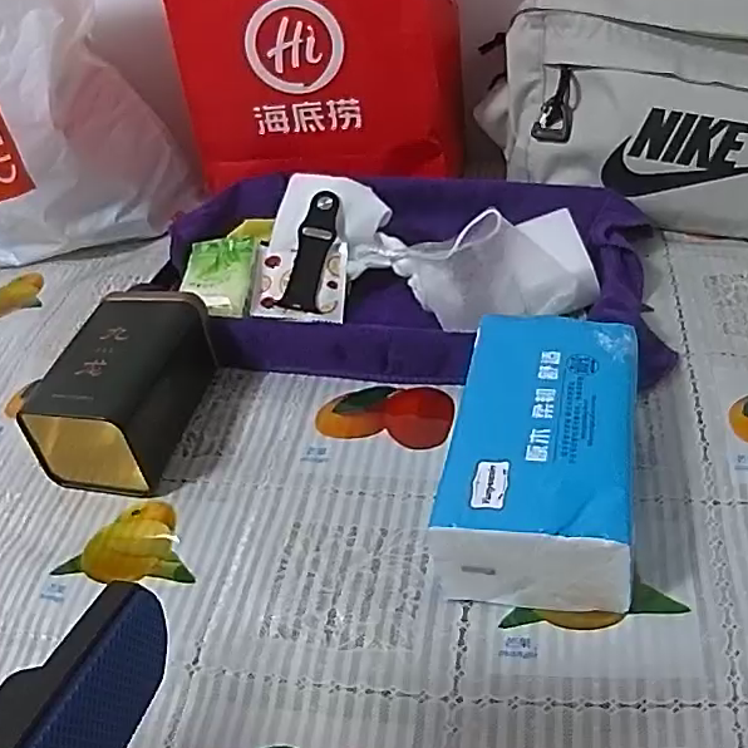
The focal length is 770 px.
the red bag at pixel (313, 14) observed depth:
55.4 centimetres
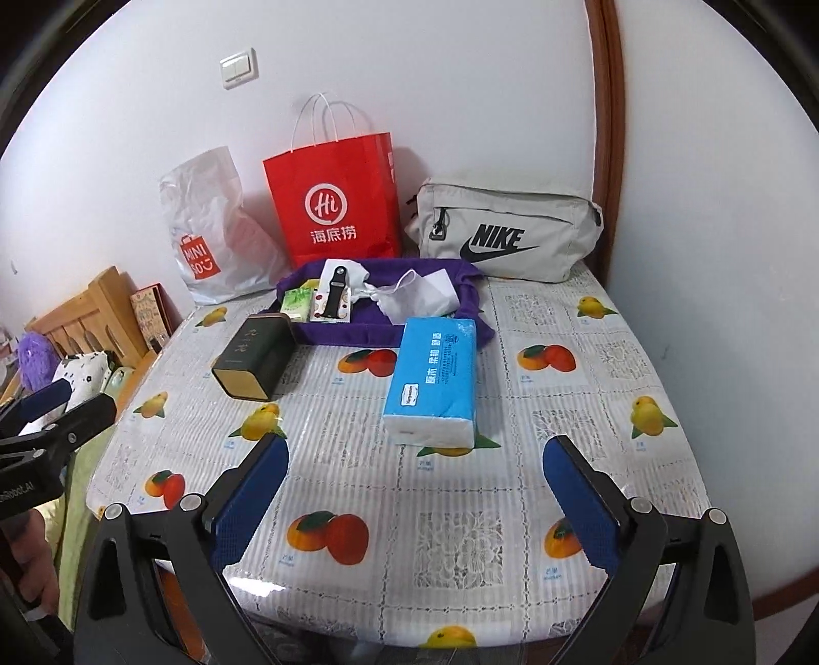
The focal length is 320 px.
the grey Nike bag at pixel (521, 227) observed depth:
51.1 centimetres
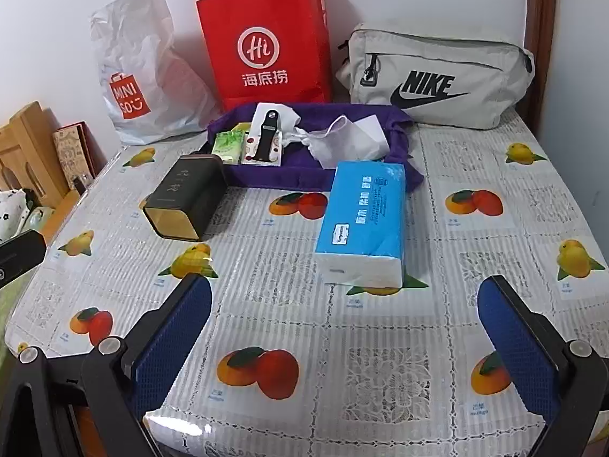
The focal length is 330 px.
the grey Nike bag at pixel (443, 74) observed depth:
55.2 centimetres
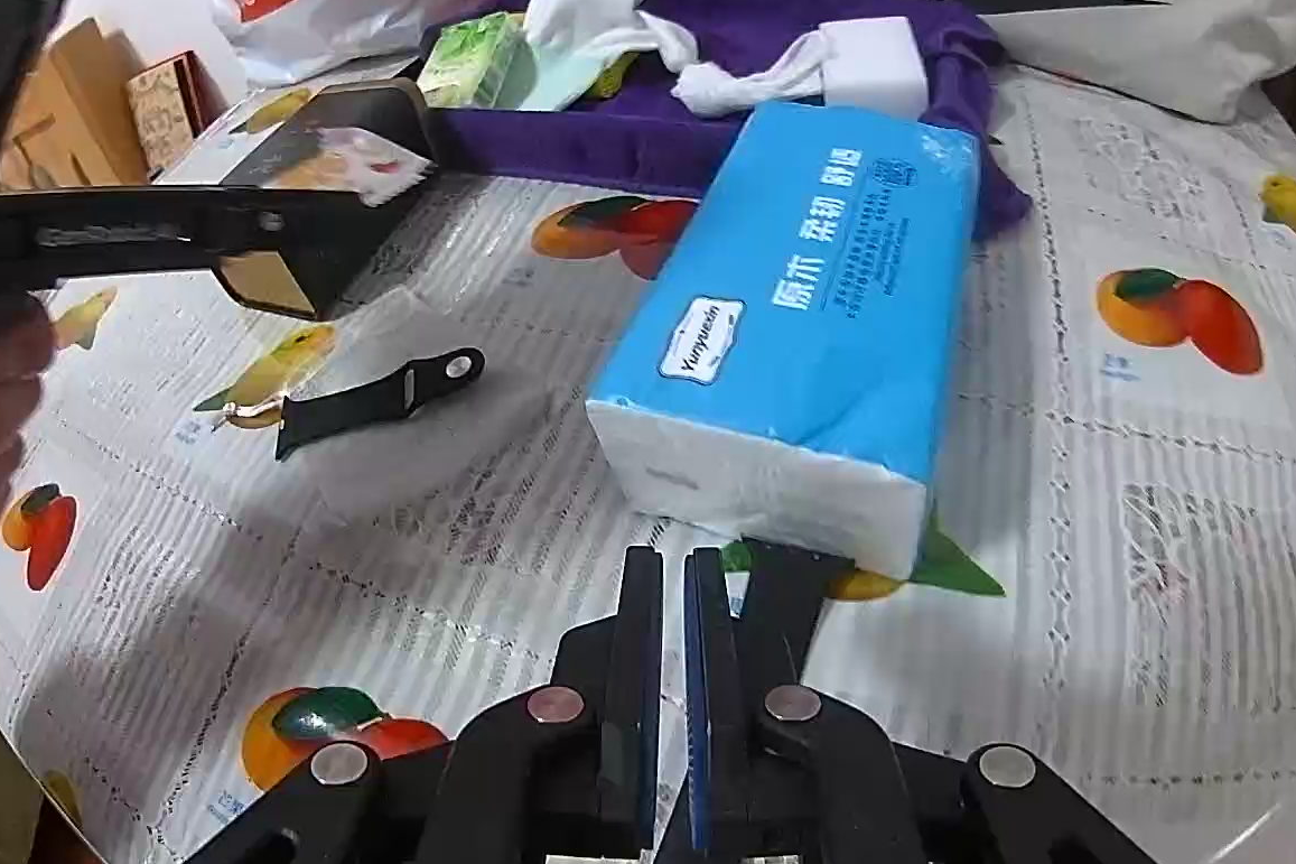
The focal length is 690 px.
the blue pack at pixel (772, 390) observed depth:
16.3 centimetres
